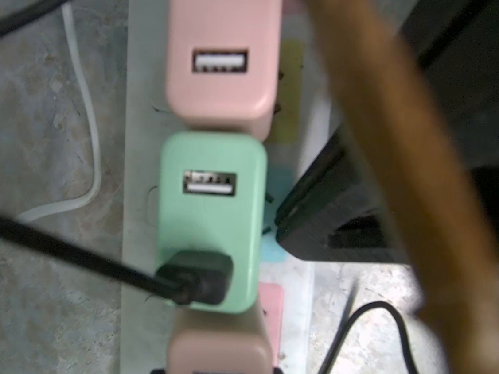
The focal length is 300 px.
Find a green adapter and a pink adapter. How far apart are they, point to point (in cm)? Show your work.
Green adapter: pixel (212, 219), depth ≈ 6.9 cm
Pink adapter: pixel (223, 44), depth ≈ 6.5 cm
Offset in the image plane ≈ 3.6 cm
Depth offset = 6.9 - 6.5 = 0.4 cm
Total distance = √(offset in the image plane² + depth offset²) = √(3.6² + 0.4²) = 3.6 cm
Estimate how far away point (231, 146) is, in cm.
6.7
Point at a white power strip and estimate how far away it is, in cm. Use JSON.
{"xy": [136, 128], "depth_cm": 11.5}
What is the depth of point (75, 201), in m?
0.150
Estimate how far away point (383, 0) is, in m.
0.127
